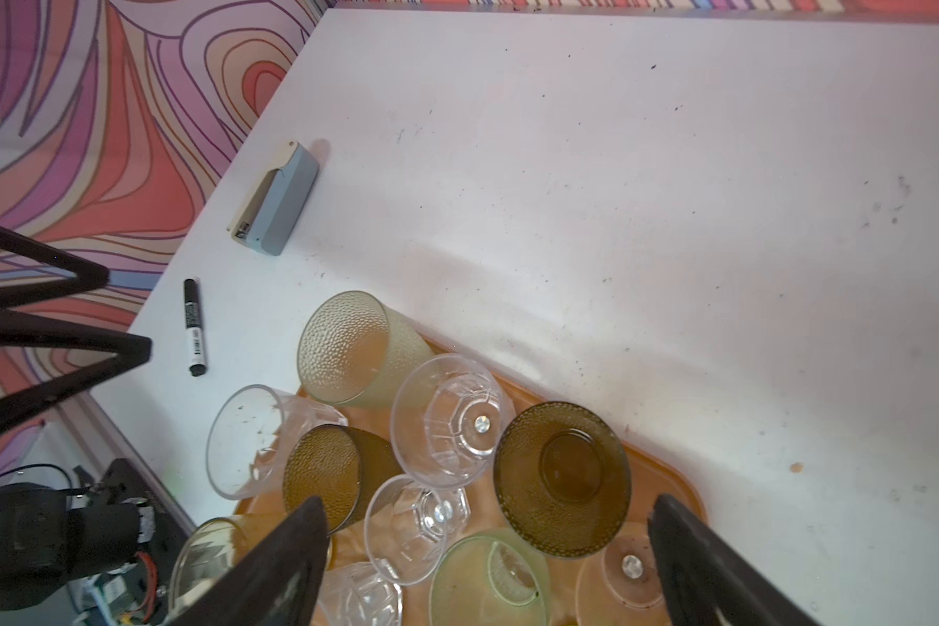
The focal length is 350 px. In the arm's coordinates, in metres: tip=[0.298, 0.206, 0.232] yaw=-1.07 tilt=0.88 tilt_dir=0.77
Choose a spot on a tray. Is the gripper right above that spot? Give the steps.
Tray: pixel (655, 477)
Going straight down, the gripper lands at: (546, 485)
Offset right in the image ≈ 0.069 m
Offset up in the image ≈ 0.000 m
Image right, in the arm's axes = (cos(yaw), sin(yaw)) = (cos(-1.07), sin(-1.07)) = (0.480, -0.877)
Image up, in the arm's axes = (-sin(yaw), cos(yaw)) = (0.877, 0.480)
Move = offset right × image right + offset up × image up = 0.069 × (0.480, -0.877) + 0.000 × (0.877, 0.480) = (0.033, -0.061) m
Goal = tip + move = (0.298, 0.206) + (0.033, -0.061) = (0.331, 0.145) m
Length of the move = √(0.033² + (-0.061)²) = 0.069 m
Lined up (within 0.02 m)? 0.069 ≥ 0.02, so no
